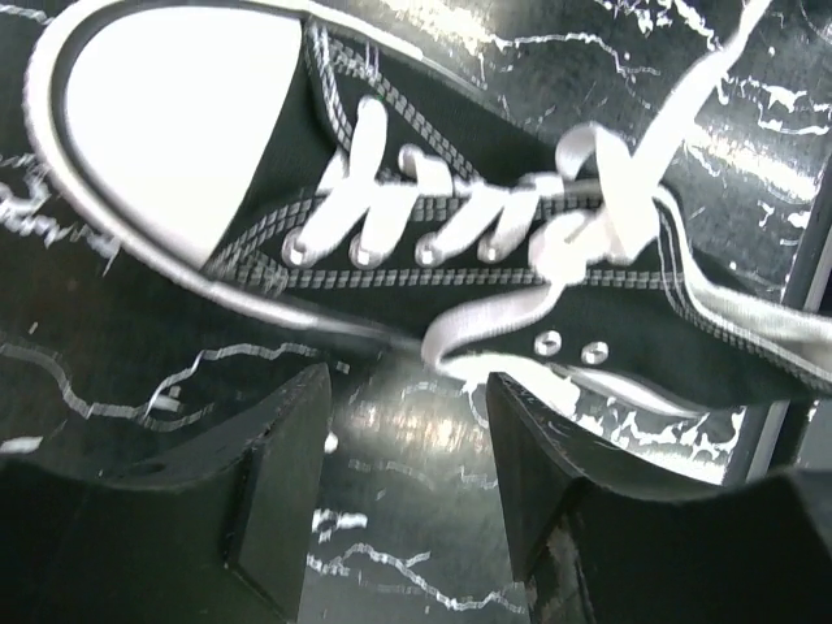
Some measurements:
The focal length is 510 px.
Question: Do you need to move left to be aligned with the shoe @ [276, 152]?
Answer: yes

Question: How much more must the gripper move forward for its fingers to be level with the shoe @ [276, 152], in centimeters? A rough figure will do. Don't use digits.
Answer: three centimetres

